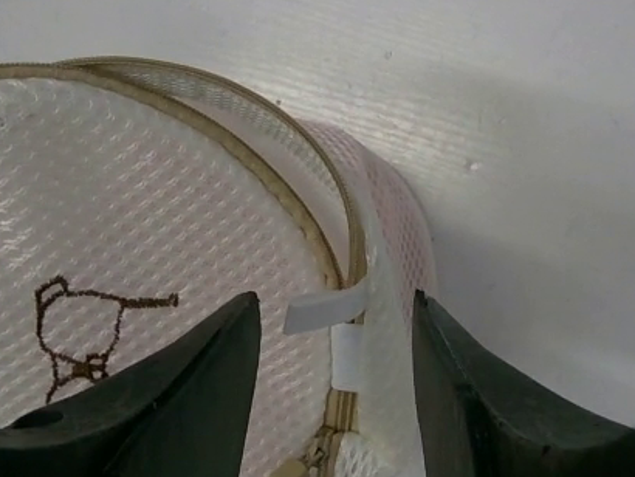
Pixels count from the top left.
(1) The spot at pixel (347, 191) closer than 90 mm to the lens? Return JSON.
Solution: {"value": false}
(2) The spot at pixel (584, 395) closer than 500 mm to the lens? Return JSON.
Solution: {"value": true}
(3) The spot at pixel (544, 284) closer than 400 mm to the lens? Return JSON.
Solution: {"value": true}
